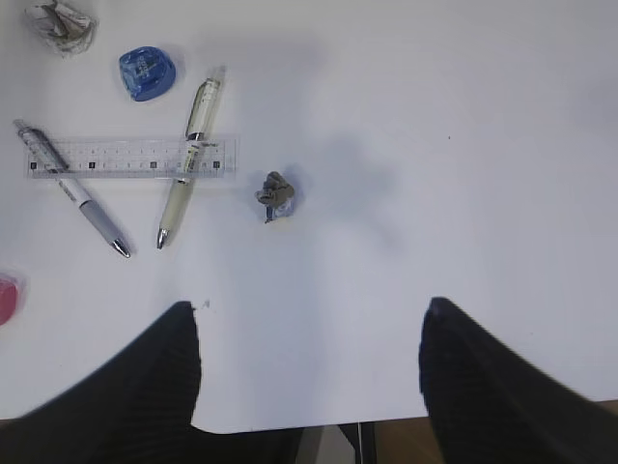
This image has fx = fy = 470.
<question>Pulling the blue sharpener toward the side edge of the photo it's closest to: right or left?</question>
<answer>Left.</answer>
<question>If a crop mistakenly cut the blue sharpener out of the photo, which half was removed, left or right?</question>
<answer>Left.</answer>
